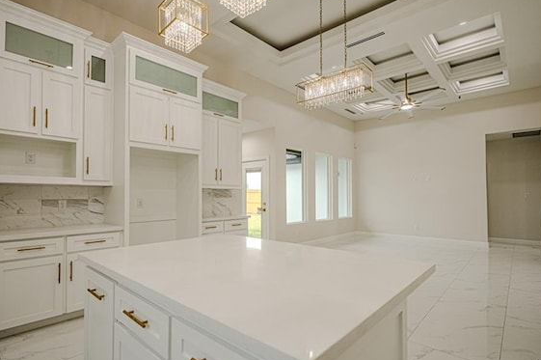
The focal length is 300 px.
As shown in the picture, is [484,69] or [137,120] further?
[484,69]

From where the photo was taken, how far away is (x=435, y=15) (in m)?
3.77

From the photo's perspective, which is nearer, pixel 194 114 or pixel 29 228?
pixel 29 228

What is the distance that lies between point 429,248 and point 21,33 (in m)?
7.74

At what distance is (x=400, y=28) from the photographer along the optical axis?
158 inches

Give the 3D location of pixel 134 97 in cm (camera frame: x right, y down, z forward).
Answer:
(-148, -89, 324)

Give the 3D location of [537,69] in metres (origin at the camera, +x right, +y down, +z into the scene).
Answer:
(4.65, -1.93, 5.43)

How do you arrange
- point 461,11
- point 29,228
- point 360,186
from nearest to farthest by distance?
point 29,228 → point 461,11 → point 360,186

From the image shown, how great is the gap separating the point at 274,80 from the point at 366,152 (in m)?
4.05

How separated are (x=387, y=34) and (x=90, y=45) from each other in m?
3.69

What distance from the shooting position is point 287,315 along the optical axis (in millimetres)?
875

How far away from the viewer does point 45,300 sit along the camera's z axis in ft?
8.75

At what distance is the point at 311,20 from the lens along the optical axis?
13.6ft

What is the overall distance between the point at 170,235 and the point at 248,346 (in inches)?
143

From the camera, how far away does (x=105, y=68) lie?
3.30 metres

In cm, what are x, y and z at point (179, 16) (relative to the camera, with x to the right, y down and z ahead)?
(-66, -118, 218)

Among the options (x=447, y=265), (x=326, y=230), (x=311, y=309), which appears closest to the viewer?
(x=311, y=309)

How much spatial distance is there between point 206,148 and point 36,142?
194cm

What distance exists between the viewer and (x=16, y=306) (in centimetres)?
252

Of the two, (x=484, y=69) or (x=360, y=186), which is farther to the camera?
(x=360, y=186)

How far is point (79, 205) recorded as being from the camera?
3315mm

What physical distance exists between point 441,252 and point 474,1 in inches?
188

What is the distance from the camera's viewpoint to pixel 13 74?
103 inches
